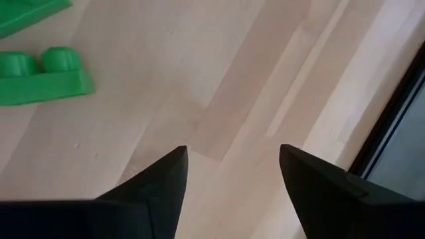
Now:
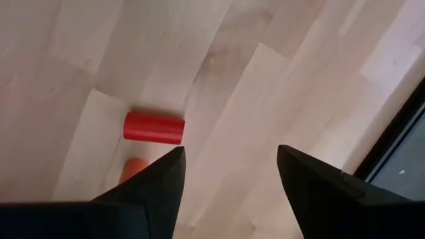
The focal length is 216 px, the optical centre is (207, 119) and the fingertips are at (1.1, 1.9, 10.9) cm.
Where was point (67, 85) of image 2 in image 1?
out of view
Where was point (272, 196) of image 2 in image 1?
out of view
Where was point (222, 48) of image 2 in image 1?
[149, 150]
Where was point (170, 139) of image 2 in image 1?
out of view
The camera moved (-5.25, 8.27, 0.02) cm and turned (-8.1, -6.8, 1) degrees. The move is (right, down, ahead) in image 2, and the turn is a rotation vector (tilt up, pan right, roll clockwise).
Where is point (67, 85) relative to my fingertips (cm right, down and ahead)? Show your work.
In image 1: out of view, so can't triangulate
Estimated depth ≈ 21.7 cm
Right of the camera = (x - centre x) * depth / focal length = (67 - 207) * 21.7 / 216 = -14.1 cm
Down from the camera = (y - centre y) * depth / focal length = (85 - 119) * 21.7 / 216 = -3.4 cm
Offset = (right, down, depth) - fingertips = (-14.1, -3.4, 21.7) - (1.1, 1.9, 10.9) = (-15.2, -5.3, 10.8) cm
Between the fingers? no
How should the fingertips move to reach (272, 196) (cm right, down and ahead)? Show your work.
In image 1: out of view, so can't triangulate
Estimated depth ≈ 31.4 cm
Right of the camera = (x - centre x) * depth / focal length = (272 - 207) * 31.4 / 216 = 9.4 cm
Down from the camera = (y - centre y) * depth / focal length = (196 - 119) * 31.4 / 216 = 11.2 cm
Offset = (right, down, depth) - fingertips = (9.4, 11.2, 31.4) - (1.1, 1.9, 10.9) = (8.3, 9.3, 20.5) cm
Between the fingers? no
